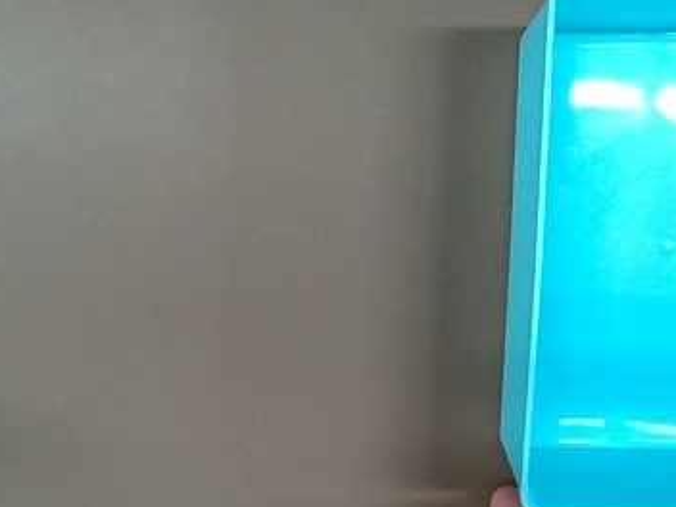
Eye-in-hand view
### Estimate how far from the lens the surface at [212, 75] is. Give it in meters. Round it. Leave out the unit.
0.52

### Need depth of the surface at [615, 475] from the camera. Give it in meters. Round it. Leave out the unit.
0.50

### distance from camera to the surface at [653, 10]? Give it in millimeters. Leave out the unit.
486

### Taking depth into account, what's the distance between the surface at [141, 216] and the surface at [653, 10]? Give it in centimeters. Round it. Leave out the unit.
36

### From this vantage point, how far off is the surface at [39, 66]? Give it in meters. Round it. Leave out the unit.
0.52

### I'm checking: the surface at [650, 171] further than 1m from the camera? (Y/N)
N

